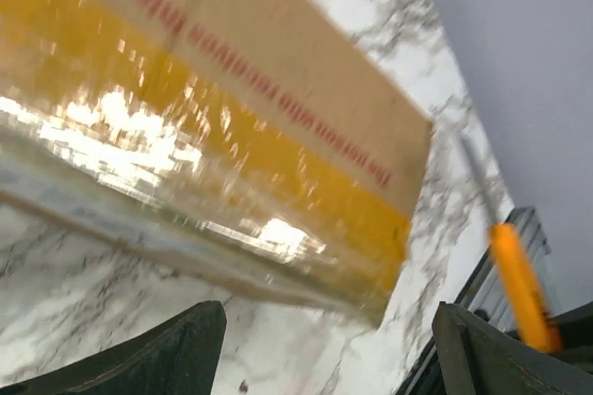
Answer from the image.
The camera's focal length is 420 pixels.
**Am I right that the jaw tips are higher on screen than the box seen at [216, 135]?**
No

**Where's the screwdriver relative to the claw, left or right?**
Right

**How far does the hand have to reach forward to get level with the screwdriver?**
Approximately 3.7 centimetres

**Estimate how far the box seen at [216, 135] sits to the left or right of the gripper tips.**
Left by 4.3 centimetres

